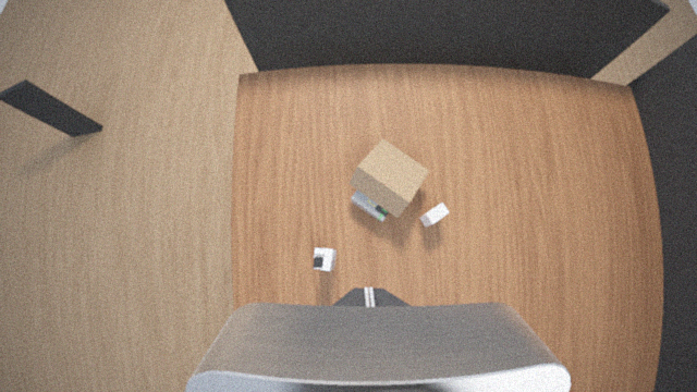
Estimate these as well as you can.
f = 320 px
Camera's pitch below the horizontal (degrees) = 80
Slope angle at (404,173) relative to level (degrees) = 31
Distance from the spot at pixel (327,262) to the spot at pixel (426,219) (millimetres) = 195
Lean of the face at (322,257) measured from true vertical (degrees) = 90
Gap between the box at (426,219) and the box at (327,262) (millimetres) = 164
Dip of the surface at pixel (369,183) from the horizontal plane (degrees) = 59
